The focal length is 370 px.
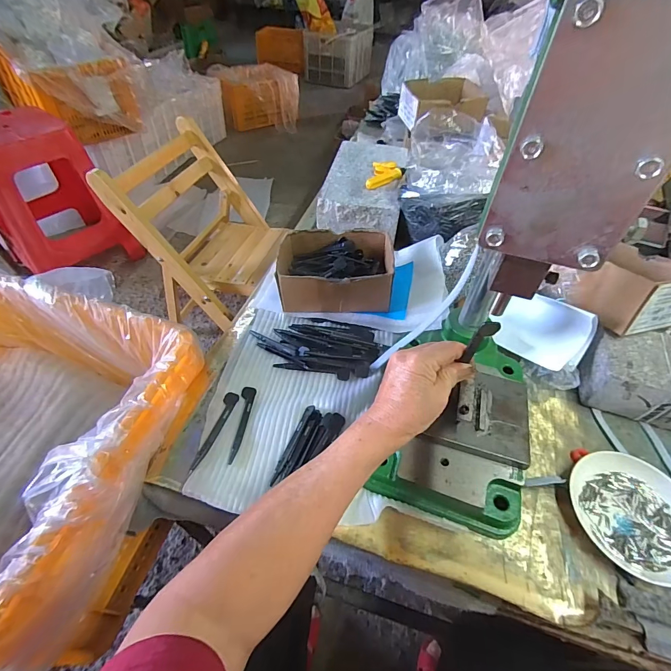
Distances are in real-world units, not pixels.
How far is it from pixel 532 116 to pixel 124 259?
59.30 inches

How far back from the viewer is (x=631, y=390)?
1.374 ft

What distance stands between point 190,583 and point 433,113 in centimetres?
66.4

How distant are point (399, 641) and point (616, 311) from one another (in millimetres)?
693

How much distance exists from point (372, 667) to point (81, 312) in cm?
76.1

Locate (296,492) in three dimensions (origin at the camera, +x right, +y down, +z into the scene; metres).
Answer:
(-0.031, 0.123, 0.291)

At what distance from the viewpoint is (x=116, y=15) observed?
1873mm

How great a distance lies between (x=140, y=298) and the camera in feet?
4.146

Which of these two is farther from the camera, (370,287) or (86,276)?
(86,276)

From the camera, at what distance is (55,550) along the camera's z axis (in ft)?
1.026

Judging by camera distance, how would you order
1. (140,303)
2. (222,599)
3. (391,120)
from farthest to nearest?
(140,303) > (391,120) > (222,599)

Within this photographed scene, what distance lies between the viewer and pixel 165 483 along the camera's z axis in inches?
14.80

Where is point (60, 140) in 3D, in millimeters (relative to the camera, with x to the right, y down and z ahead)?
(-775, -551, 1028)

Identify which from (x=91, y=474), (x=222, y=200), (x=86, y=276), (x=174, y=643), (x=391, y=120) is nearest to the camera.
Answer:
(x=174, y=643)

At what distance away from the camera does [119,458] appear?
0.372 metres

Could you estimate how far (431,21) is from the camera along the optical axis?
3.287 ft

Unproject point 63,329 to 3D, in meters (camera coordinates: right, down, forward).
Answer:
(-0.384, -0.008, 0.516)

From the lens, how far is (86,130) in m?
1.227

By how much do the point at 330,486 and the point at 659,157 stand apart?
28.6cm

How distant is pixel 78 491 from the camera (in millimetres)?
326

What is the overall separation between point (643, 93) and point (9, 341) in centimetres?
80.0

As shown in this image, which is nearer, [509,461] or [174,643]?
[174,643]
